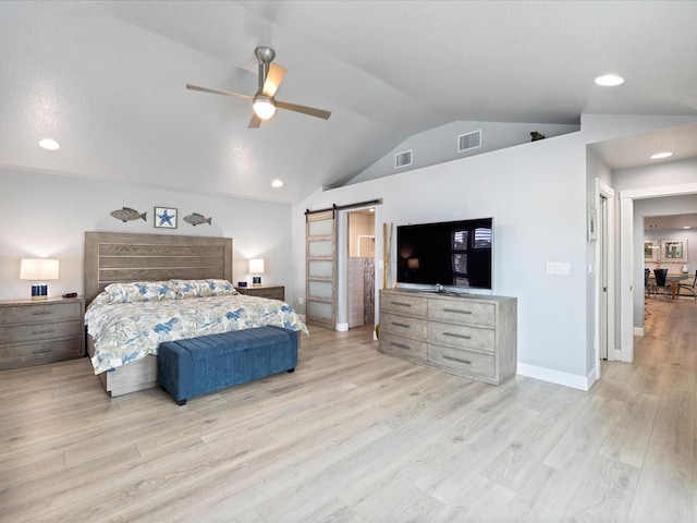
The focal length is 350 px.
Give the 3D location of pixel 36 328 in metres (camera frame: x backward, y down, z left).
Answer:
(-4.12, 0.79, 3.69)

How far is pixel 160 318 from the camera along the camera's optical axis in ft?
11.7

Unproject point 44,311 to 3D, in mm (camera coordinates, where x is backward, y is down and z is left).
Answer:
(-4160, 592, 3639)

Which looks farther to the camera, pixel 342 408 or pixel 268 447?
pixel 342 408

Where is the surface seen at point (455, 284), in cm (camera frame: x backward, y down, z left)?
(-414, 28, -128)

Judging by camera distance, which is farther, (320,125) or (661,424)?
(320,125)

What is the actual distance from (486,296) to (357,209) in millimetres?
2634

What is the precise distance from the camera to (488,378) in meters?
3.53

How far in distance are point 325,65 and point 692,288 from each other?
1361 centimetres

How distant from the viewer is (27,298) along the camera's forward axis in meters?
4.50

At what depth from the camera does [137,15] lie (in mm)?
2611

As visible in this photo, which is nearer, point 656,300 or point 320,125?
point 320,125

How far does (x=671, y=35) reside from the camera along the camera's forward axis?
6.23 ft

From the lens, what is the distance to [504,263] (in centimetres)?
396

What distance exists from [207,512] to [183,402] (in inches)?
59.8

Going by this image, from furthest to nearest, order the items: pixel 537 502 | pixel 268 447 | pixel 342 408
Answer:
1. pixel 342 408
2. pixel 268 447
3. pixel 537 502

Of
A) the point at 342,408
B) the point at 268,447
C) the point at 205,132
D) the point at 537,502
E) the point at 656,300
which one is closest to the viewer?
the point at 537,502

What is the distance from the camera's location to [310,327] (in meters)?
6.53

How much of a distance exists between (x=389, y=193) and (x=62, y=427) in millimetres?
4386

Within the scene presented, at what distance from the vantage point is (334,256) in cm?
611

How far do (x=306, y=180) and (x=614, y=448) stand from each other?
5266 mm

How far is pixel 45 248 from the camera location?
4613mm

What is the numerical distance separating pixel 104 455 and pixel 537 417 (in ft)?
10.4
